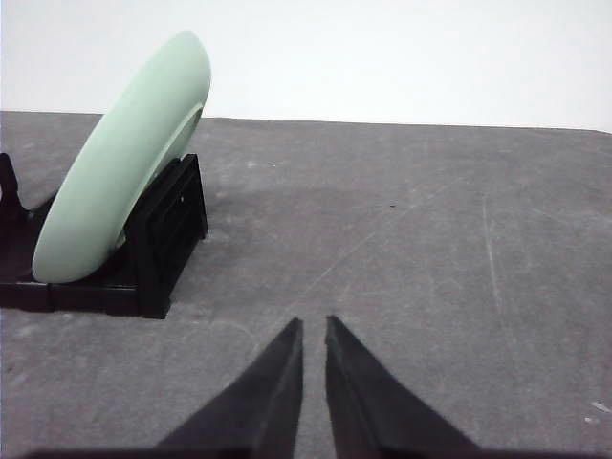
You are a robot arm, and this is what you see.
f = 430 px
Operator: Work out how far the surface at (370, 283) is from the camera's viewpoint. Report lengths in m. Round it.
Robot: The depth is 0.34 meters.
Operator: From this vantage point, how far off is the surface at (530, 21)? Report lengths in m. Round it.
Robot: Roughly 0.61 meters from the viewpoint.
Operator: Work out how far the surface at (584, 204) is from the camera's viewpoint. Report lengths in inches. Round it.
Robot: About 18 inches.
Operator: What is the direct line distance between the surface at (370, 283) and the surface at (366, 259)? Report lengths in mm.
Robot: Approximately 32 millimeters.
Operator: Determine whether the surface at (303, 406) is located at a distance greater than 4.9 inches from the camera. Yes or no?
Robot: Yes.
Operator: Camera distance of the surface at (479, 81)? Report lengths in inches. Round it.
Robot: Close to 26 inches.
